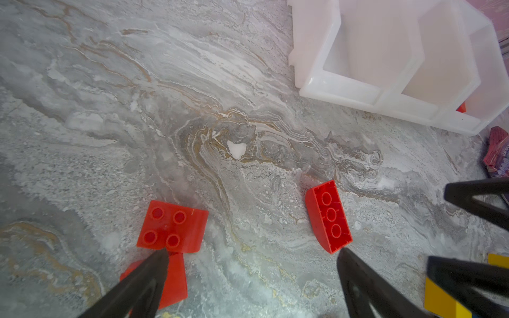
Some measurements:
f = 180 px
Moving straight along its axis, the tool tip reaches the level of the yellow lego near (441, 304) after 6.0 cm.
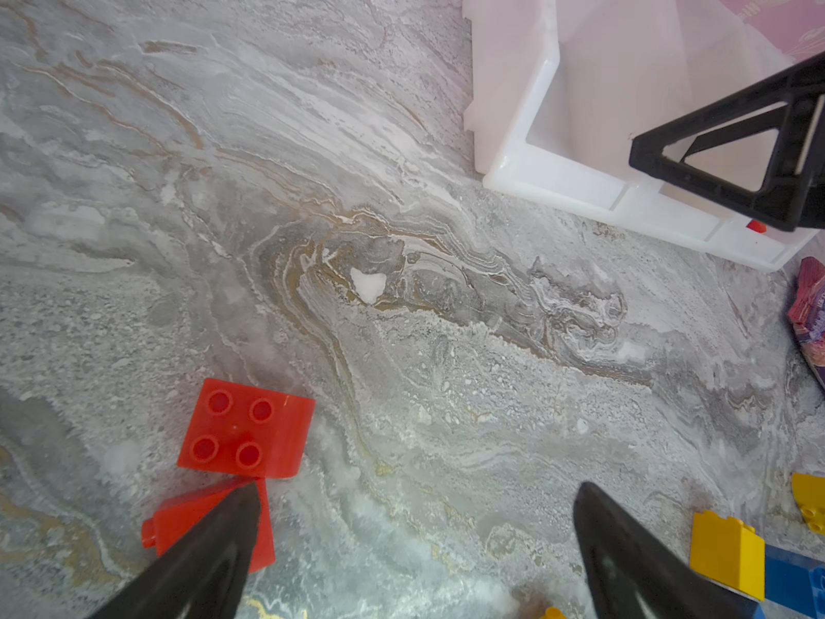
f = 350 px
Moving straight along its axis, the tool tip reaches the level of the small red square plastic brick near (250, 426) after 4.7 cm.
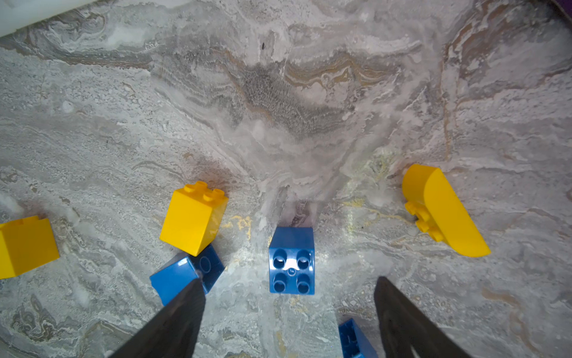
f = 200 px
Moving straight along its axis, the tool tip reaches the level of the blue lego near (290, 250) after 3.9 cm.
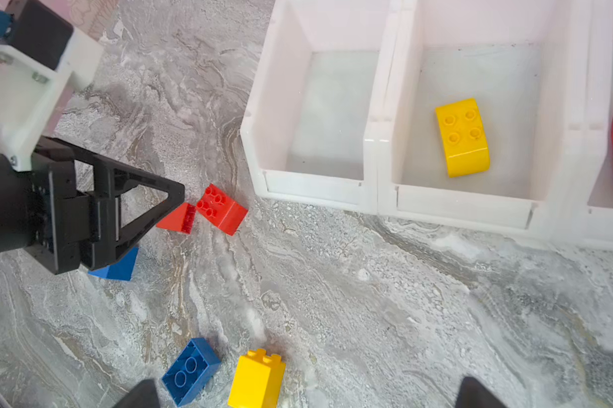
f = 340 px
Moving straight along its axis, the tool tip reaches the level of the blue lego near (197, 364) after 15.8 cm.
